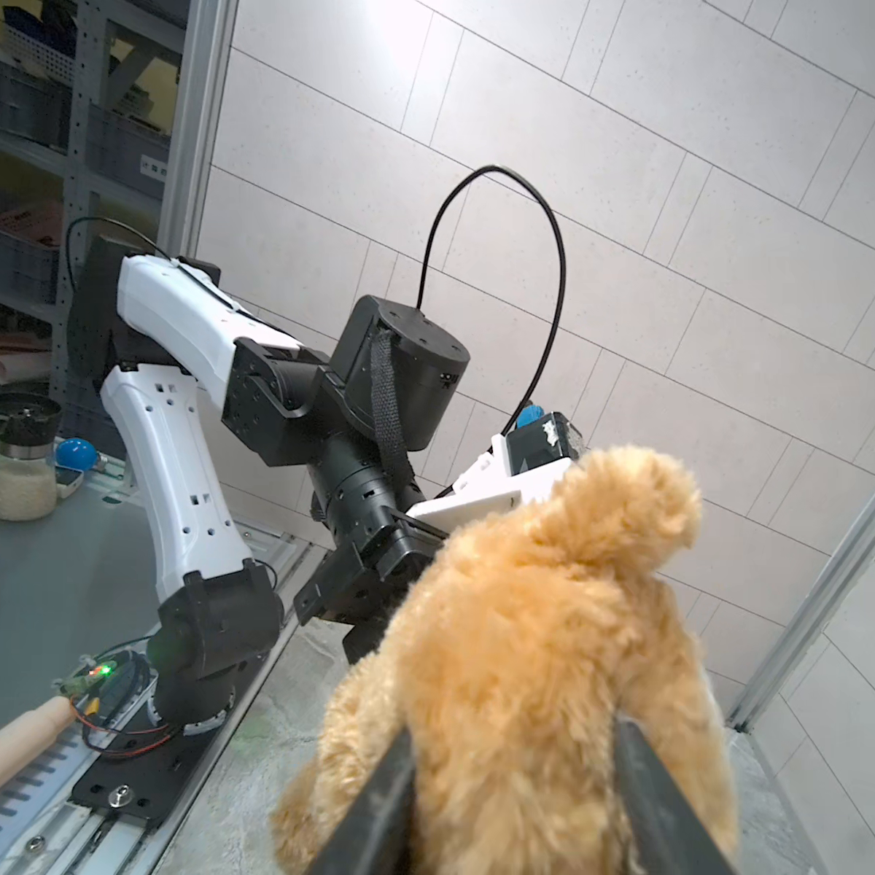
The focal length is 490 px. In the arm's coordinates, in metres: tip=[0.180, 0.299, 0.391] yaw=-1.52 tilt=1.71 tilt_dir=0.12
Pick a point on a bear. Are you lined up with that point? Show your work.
Bear: at (537, 644)
Spot straight below the gripper: (502, 753)
Offset right in the picture ≈ -0.004 m
Offset up in the picture ≈ -0.002 m
Picture right, in the arm's axes = (cos(yaw), sin(yaw)) = (cos(-1.52), sin(-1.52)) = (0.051, -0.999)
Picture up, in the arm's axes = (-sin(yaw), cos(yaw)) = (0.999, 0.051)
Move = offset right × picture right + offset up × picture up = -0.004 × (0.051, -0.999) + (-0.002) × (0.999, 0.051) = (-0.002, 0.004) m
Target = tip + move = (0.180, 0.299) + (-0.002, 0.004) = (0.178, 0.303) m
Length of the move = √((-0.002)² + 0.004²) = 0.004 m
Lined up (within 0.02 m)? 0.004 < 0.02, so yes
